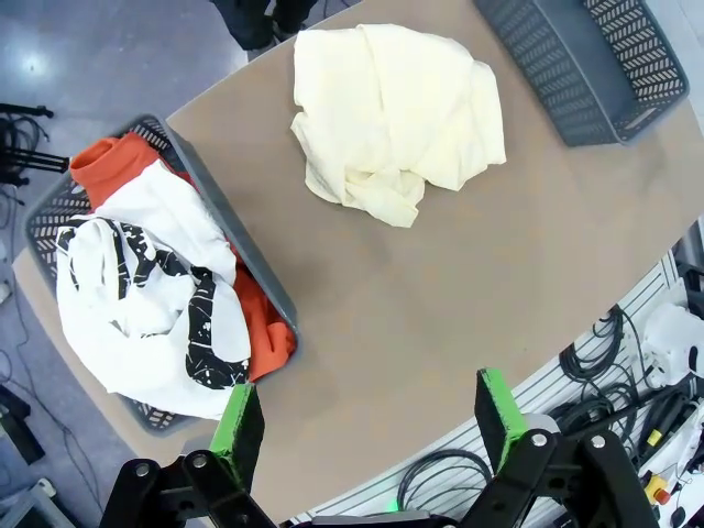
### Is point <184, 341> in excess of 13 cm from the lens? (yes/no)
Yes

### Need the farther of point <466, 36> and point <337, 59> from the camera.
Point <466, 36>

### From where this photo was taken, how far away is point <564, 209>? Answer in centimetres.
~52.6 cm

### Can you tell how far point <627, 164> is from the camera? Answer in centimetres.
~52.6 cm

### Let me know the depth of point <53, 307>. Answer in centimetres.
~48.1 cm

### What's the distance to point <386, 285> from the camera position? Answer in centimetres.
~51.8 cm

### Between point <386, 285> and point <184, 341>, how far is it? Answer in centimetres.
~28.2 cm

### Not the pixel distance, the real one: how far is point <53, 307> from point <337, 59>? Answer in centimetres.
~52.9 cm

